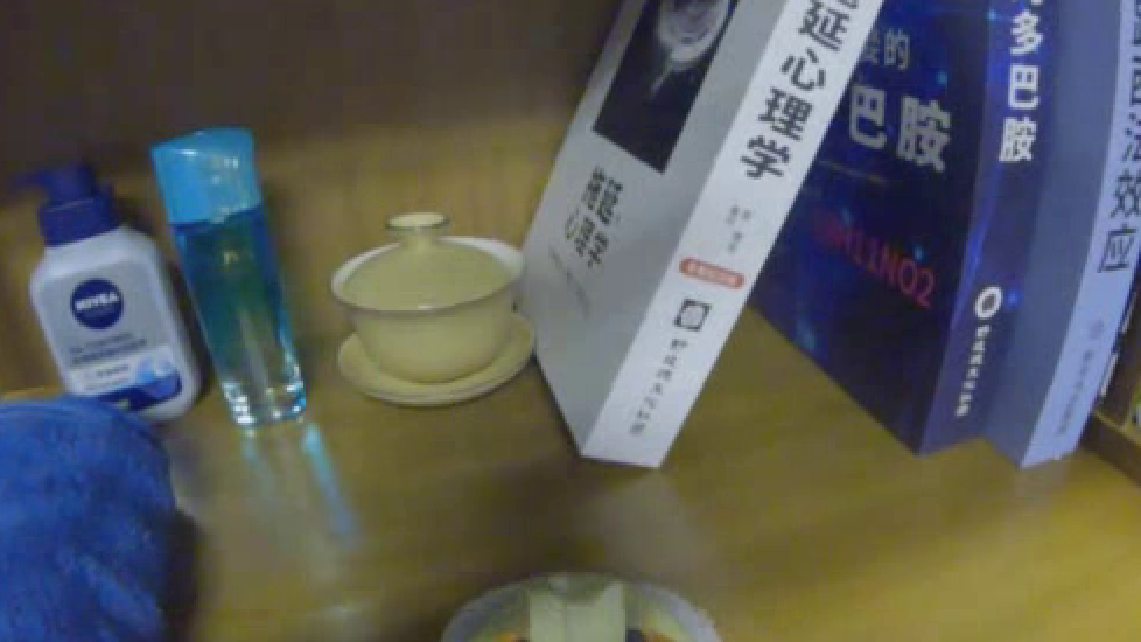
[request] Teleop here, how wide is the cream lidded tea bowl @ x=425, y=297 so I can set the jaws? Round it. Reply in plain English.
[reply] Measured across, the cream lidded tea bowl @ x=425, y=297 comes to 3 in.
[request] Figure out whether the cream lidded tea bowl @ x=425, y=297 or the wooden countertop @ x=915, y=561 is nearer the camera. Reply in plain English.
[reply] Of the two, the wooden countertop @ x=915, y=561 and the cream lidded tea bowl @ x=425, y=297, the one nearest the camera is the wooden countertop.
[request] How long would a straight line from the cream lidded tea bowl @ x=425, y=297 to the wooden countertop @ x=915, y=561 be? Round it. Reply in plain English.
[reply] The distance from the cream lidded tea bowl @ x=425, y=297 to the wooden countertop @ x=915, y=561 is 8 in.
